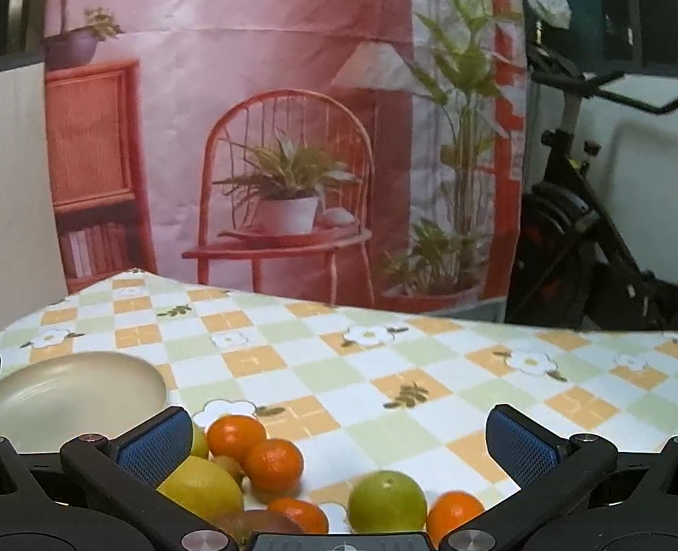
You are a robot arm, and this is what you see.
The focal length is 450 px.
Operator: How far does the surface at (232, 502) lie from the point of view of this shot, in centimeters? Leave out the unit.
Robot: 21.7
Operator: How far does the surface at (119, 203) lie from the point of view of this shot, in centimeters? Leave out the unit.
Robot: 87.6
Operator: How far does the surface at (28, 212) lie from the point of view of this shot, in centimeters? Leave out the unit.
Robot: 103.5
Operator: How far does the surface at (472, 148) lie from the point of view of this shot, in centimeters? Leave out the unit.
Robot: 119.2
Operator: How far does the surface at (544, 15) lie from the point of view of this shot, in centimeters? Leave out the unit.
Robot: 144.8
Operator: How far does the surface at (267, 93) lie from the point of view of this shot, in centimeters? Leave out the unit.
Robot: 93.9
